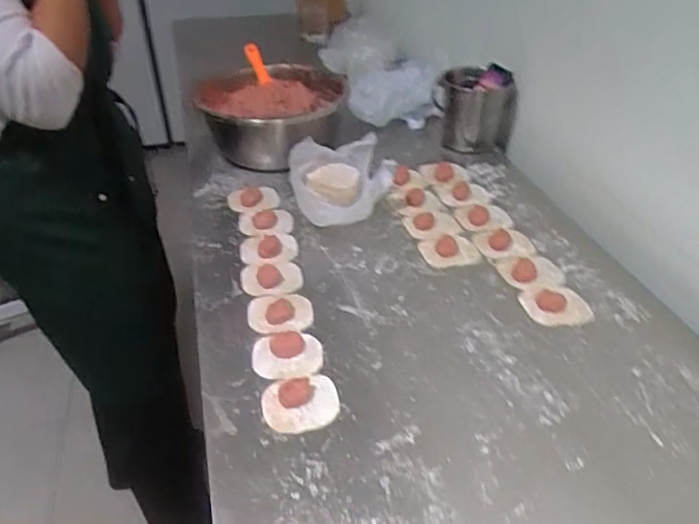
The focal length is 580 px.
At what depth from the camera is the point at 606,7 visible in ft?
3.071

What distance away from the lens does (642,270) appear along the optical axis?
136.4 centimetres

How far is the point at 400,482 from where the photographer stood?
1.843 ft

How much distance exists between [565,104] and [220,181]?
66.7 cm

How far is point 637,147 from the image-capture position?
116.7 cm

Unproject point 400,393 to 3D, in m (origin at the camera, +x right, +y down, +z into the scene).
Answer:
(0.057, 0.146, 0.643)

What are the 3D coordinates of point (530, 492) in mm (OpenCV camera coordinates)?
(173, 221, 553)

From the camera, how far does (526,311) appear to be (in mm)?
749

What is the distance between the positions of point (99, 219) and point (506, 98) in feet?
2.337

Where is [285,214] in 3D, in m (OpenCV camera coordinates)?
(-0.105, -0.079, 0.950)

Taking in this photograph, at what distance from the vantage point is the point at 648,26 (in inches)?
39.10

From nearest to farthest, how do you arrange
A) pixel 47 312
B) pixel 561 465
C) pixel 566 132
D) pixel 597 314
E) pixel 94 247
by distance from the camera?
pixel 561 465 → pixel 597 314 → pixel 94 247 → pixel 47 312 → pixel 566 132

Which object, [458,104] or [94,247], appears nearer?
[94,247]

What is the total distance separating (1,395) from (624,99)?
1908 mm

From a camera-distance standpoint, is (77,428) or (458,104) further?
(77,428)

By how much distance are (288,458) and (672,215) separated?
1.055m

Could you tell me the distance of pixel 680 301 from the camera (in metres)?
1.374

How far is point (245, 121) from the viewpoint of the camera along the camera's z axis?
1.022 meters

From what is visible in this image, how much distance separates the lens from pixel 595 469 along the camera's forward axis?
1.874 feet

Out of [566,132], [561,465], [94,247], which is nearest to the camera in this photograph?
[561,465]

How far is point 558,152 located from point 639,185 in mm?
199

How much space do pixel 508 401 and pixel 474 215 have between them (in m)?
0.357

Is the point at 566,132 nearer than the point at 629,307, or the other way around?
the point at 629,307
